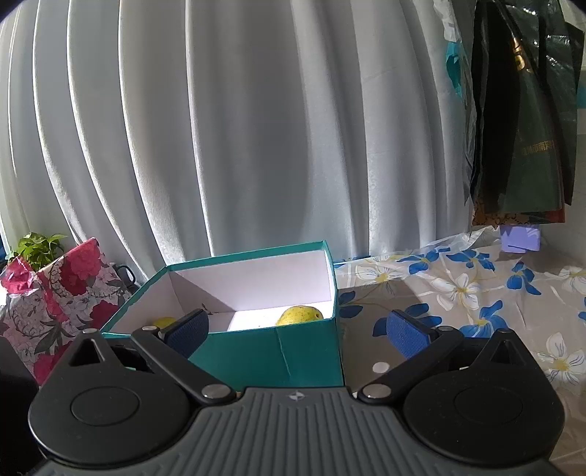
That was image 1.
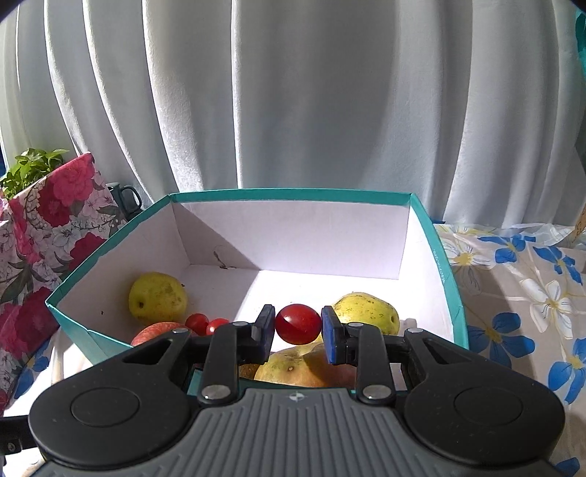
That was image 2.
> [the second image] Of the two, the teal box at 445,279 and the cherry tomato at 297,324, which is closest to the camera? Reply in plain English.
The cherry tomato is in front.
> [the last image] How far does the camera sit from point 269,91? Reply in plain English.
Roughly 13.2 inches.
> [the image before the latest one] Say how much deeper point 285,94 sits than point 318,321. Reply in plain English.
Something like 9.5 inches.
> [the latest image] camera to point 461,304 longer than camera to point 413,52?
No
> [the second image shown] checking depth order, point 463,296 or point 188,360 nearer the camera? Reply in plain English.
Point 188,360.
